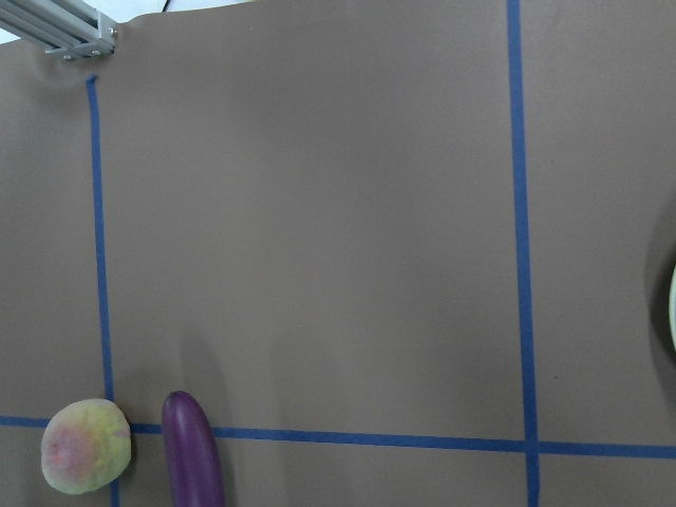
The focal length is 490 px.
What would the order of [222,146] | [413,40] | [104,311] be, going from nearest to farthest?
[413,40]
[222,146]
[104,311]

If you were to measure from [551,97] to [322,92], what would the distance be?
192 mm

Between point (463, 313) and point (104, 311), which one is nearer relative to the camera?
point (463, 313)

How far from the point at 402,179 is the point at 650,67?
0.680 feet

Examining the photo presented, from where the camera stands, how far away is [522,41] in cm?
39.7

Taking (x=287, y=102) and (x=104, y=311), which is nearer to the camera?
(x=287, y=102)

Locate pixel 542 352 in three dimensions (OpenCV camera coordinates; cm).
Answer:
(16.5, 8.2, 39.4)

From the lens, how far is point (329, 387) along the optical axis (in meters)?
0.43

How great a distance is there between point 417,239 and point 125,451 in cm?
33.3

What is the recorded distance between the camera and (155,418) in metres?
0.47

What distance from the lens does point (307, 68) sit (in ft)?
1.44

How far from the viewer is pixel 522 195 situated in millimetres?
398

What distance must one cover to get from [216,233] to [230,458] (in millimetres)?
212

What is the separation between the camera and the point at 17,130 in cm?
51.3

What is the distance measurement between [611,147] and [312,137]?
245 millimetres

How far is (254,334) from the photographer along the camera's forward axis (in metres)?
0.45

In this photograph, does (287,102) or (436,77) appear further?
(287,102)

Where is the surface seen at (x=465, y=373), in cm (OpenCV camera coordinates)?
(10.6, 10.2, 40.8)

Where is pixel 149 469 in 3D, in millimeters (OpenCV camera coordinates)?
(-185, 214, 477)

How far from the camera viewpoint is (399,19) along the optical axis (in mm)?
420

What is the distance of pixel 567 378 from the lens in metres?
0.39

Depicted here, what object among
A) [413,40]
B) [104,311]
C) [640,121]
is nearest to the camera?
[640,121]

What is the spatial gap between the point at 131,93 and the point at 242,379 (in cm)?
30.0
